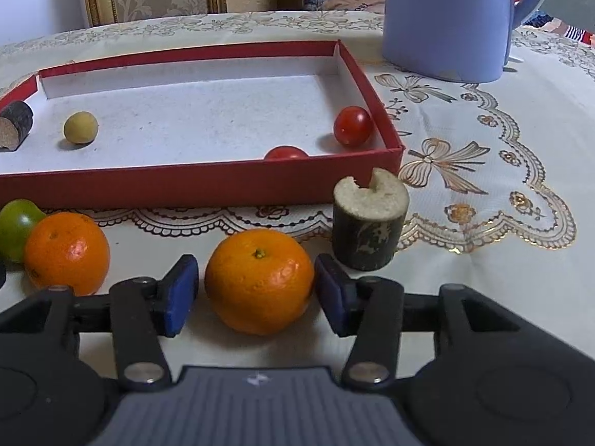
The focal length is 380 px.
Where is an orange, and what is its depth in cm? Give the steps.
Location: (260, 274)
Opposite edges: (205, 272), (310, 290)
Size in the image = √((310 − 205)² + (290 − 272)²) = 107 px
Real size ≈ 3.6 cm
Depth = focal length × real size ÷ size in the image = 380 × 3.6 ÷ 107 = 12.8 cm
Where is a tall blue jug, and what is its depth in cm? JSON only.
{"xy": [453, 14], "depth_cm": 31.9}
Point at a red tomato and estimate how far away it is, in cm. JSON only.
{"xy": [353, 125], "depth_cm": 24.0}
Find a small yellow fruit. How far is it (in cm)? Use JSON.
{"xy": [82, 125], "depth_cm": 27.1}
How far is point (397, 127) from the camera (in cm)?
27.3
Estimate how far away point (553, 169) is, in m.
0.214
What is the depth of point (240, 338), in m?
0.143
